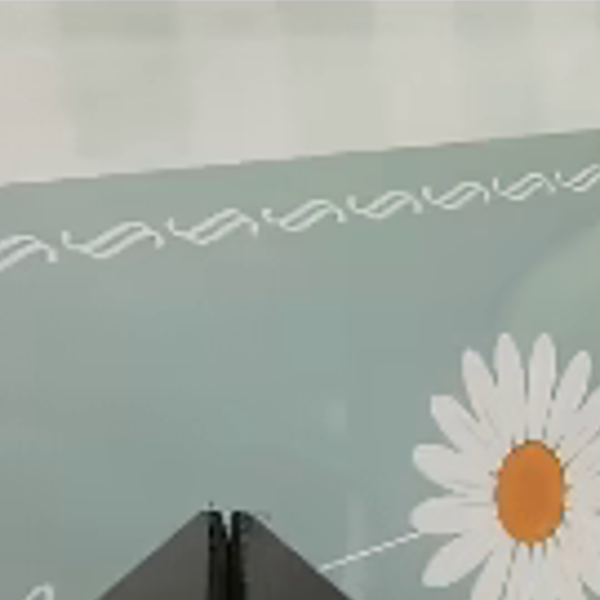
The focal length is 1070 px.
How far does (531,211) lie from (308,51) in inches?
4.55

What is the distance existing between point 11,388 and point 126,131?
8.6 centimetres

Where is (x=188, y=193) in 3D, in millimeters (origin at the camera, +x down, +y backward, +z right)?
(-33, -334, -35)

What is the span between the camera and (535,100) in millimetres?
432

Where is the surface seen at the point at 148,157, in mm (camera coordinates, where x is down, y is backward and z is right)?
(-43, -326, -46)

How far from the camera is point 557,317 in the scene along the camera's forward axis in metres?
0.429

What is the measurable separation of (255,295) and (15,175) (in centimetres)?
8.6

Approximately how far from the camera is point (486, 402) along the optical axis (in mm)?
402

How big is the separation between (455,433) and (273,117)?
0.131 m

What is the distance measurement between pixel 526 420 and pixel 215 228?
6.01 inches

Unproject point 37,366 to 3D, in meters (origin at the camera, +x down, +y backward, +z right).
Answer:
(0.019, -0.298, -0.074)

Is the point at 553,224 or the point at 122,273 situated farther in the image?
the point at 553,224

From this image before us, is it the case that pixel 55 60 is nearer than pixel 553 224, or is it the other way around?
pixel 55 60

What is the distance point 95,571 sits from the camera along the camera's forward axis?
30.2 cm

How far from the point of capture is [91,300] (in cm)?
31.0

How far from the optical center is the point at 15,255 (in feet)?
0.978

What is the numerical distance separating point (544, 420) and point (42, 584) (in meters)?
0.213

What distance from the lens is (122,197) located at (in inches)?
12.59

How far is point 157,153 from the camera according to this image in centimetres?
32.9

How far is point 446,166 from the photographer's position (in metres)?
0.401
